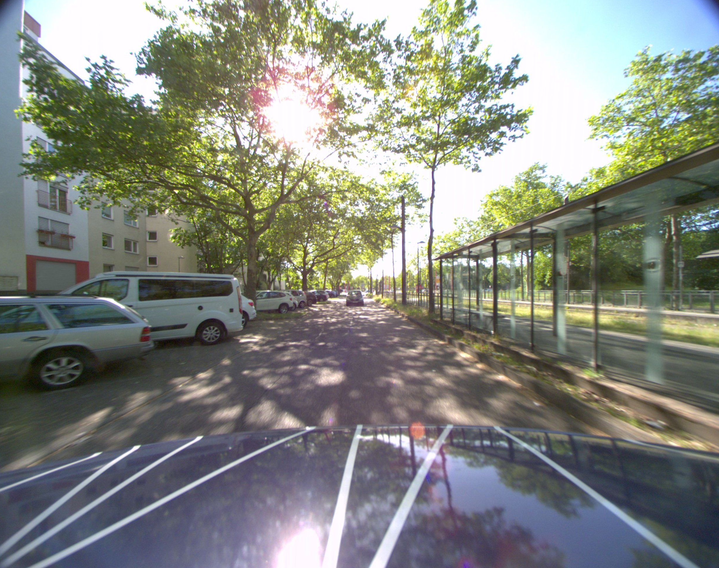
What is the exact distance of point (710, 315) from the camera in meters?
11.3

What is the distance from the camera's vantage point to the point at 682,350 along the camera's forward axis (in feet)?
18.4

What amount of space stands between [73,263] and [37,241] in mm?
2821

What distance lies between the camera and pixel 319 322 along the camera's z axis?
46.3 feet

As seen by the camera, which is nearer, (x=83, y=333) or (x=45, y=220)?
(x=83, y=333)

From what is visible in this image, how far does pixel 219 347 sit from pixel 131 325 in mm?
2377

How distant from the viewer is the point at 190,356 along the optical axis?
6914 millimetres

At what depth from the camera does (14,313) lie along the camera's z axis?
401cm

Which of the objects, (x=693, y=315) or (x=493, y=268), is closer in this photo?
(x=493, y=268)

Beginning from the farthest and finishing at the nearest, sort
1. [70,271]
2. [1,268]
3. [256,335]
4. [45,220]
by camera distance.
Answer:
1. [70,271]
2. [45,220]
3. [1,268]
4. [256,335]

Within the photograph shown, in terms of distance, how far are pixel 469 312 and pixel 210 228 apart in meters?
21.2

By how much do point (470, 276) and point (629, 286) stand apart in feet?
202

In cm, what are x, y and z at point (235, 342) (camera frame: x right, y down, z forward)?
(-406, 192, 867)

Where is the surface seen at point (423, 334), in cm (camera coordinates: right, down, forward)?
(230, 182, 950)

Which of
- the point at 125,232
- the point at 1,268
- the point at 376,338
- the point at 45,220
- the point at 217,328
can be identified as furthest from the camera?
the point at 125,232

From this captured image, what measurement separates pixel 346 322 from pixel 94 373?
32.1 feet

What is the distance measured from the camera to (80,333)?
4.61m

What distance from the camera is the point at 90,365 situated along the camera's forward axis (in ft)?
15.0

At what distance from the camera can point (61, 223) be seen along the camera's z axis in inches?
792

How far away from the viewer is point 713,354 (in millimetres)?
5968

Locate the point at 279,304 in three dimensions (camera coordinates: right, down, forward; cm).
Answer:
(-506, 131, 1678)

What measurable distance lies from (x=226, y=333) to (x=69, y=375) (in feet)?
12.2
